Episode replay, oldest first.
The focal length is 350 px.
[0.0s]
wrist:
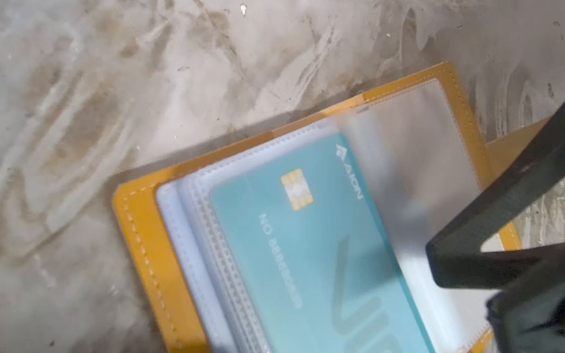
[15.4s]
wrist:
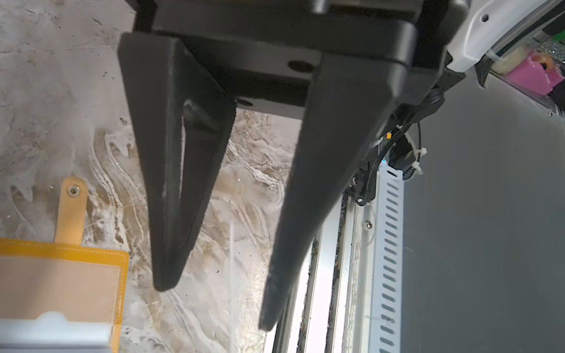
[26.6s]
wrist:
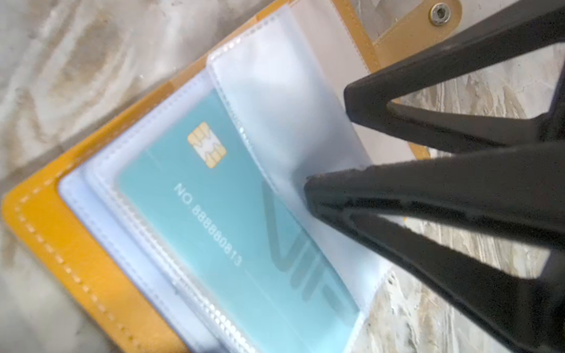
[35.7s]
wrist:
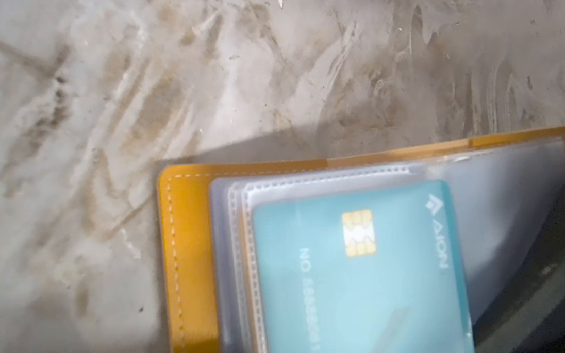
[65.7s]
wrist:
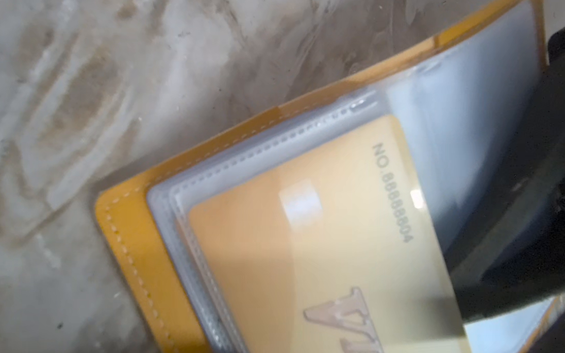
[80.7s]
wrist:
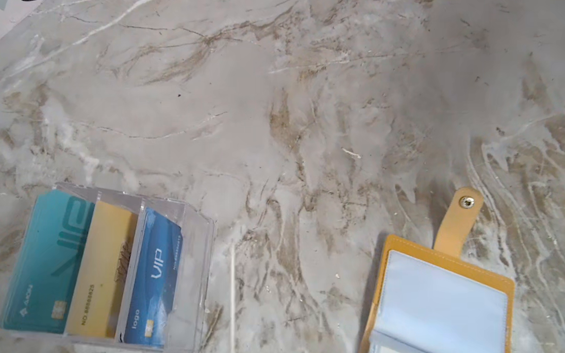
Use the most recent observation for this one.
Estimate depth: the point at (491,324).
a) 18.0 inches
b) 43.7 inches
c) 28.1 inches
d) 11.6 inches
d) 11.6 inches

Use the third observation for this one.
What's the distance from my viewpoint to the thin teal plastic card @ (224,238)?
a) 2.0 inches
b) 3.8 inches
b) 3.8 inches

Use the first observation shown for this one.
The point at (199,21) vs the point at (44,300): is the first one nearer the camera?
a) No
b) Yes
a) No

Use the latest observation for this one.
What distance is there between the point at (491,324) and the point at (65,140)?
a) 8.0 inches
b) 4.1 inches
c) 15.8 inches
c) 15.8 inches

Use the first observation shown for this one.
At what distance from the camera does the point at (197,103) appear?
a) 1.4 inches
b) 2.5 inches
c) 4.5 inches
c) 4.5 inches

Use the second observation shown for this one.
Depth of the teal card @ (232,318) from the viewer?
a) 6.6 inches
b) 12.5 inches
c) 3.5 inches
b) 12.5 inches

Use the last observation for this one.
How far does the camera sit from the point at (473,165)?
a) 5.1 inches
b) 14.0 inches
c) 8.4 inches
b) 14.0 inches

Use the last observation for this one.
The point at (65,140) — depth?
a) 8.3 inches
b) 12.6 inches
b) 12.6 inches

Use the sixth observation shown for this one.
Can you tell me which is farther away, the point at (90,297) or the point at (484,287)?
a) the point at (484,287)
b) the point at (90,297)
a) the point at (484,287)

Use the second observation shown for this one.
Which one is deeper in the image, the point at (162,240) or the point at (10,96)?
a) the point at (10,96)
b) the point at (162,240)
a) the point at (10,96)

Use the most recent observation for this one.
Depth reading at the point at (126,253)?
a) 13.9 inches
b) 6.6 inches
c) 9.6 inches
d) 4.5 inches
c) 9.6 inches

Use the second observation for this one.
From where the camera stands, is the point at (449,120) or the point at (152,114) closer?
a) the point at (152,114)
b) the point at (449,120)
a) the point at (152,114)

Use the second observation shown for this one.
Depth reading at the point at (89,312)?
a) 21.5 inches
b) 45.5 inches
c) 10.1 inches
c) 10.1 inches

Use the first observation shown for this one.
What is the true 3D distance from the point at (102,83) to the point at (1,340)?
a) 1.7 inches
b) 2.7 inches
b) 2.7 inches

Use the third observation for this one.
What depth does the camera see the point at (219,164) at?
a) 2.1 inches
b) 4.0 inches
b) 4.0 inches

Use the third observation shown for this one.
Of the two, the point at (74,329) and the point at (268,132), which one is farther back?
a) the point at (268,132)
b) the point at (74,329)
a) the point at (268,132)

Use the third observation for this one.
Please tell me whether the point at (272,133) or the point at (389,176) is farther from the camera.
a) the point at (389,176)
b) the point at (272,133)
b) the point at (272,133)

